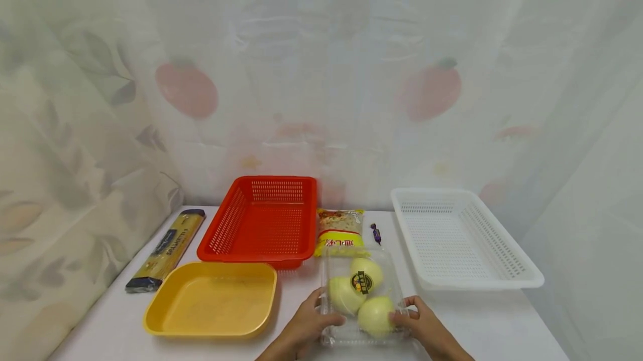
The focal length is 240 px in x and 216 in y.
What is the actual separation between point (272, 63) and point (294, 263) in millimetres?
568

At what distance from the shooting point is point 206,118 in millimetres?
682

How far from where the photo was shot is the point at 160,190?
0.708 m

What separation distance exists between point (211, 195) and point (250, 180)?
177 millimetres

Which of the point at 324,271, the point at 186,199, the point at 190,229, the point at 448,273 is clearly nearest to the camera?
the point at 324,271

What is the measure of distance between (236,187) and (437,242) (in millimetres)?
650

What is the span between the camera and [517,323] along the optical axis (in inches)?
20.61

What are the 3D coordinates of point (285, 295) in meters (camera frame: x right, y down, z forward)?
(-0.102, 0.306, 0.565)

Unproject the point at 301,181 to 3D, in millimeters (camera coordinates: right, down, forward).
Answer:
(-91, 5, 812)

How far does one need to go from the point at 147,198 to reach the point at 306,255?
0.491 meters

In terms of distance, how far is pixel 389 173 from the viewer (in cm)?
75.4

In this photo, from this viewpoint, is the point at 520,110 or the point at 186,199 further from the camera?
the point at 186,199

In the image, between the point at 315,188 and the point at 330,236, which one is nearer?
the point at 330,236

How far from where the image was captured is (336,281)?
513 millimetres

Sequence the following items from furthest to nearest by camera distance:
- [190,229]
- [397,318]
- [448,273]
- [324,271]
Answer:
[190,229] > [448,273] > [324,271] > [397,318]

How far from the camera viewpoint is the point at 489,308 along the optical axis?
21.77 inches

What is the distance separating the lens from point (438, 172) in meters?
0.745

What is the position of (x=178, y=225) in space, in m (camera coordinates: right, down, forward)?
(-0.455, 0.152, 0.715)

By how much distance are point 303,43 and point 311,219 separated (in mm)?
478

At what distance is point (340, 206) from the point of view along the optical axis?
88.2 cm

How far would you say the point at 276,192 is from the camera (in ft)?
2.744

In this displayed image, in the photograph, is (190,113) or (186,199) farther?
(186,199)

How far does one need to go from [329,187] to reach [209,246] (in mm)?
414
